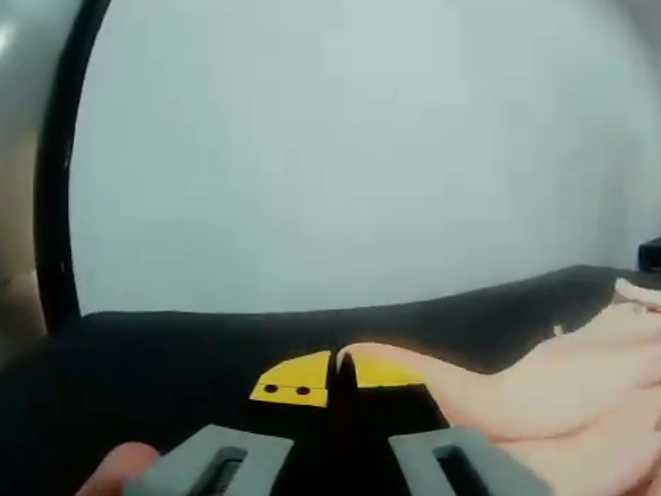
How far away from the viewer does the point at column 77, row 258 sit? A rough figure will do. 391 millimetres from the camera.
The point at column 522, row 302 — depth? A rough figure will do. It's 448 millimetres away.
From where this photo was taken, how far away is the point at column 274, row 243? A rough figure will do. I'd say 480 millimetres.
